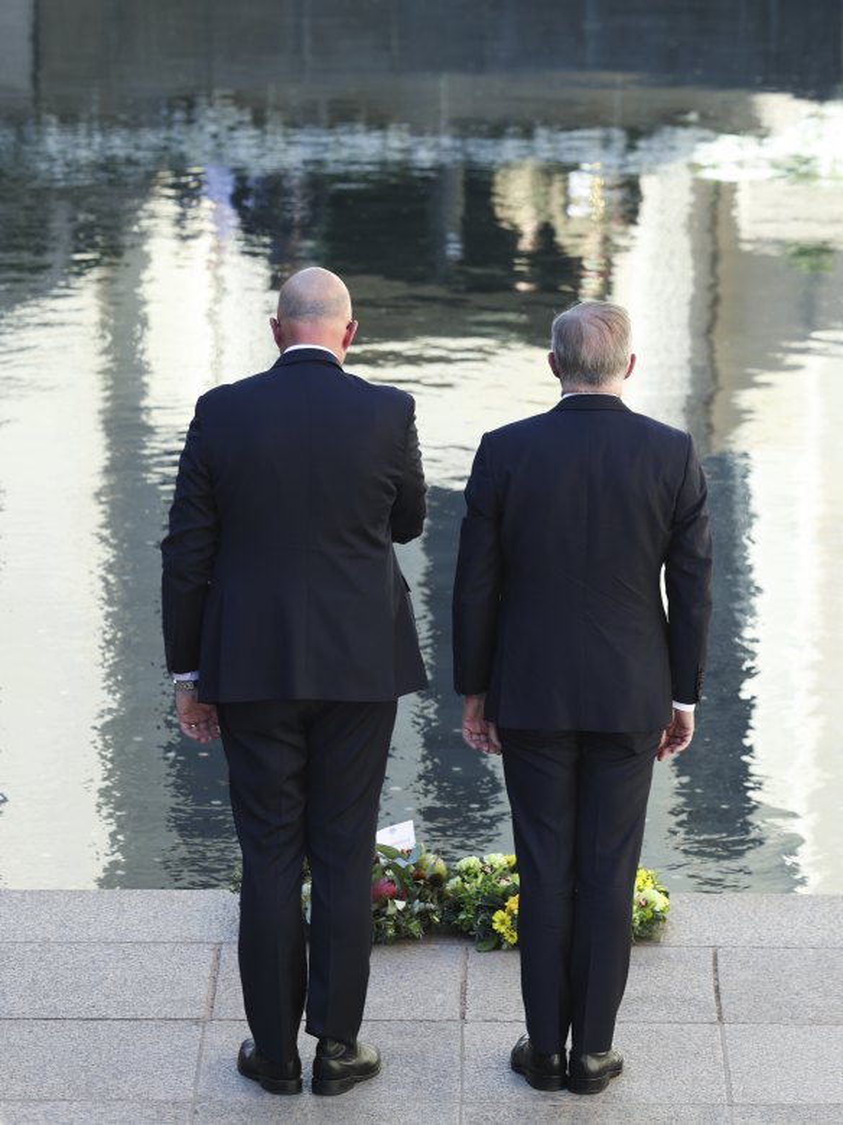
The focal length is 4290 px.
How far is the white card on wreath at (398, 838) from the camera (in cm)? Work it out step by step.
Opposite edges: (376, 836), (415, 836)
Actual span: about 10.8 cm
Apparent span = 415 - 376 = 39 px
Distance = focal length * actual span / apparent span = 4290 * 10.8 / 39 = 1188.0 cm
